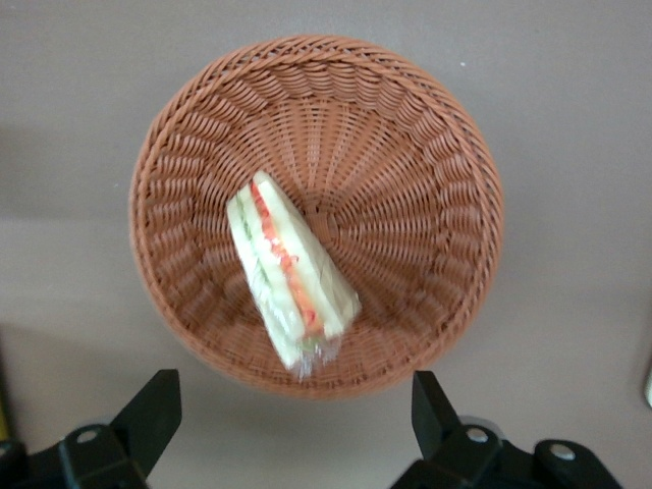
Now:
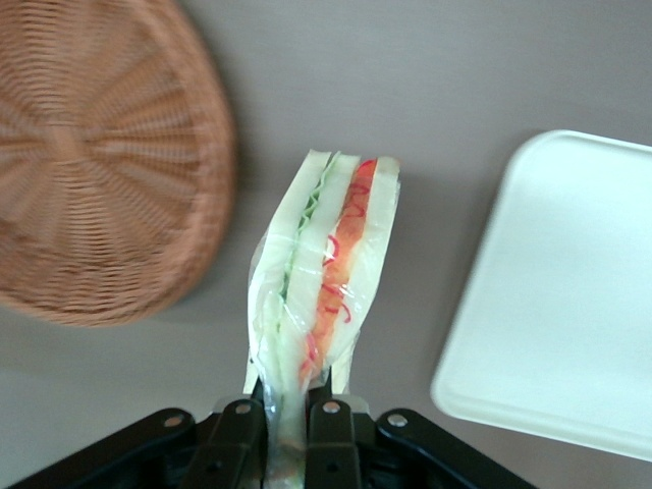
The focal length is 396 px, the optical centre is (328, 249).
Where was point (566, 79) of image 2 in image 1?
out of view
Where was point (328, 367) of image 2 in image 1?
moved
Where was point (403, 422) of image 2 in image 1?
on the gripper
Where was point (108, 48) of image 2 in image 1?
[360, 145]
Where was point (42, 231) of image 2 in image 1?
hidden
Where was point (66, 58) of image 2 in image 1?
[320, 158]
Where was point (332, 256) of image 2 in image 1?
out of view
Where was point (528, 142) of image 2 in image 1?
out of view
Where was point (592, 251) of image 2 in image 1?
out of view
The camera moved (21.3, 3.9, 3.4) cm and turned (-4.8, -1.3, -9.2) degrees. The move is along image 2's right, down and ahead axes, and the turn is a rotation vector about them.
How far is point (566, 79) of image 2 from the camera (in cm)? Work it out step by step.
In image 1: out of view, so can't triangulate
Estimated depth ≈ 27.4 cm
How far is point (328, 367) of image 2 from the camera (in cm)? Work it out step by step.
In image 1: it moved, so can't triangulate
Estimated depth ≈ 13.4 cm
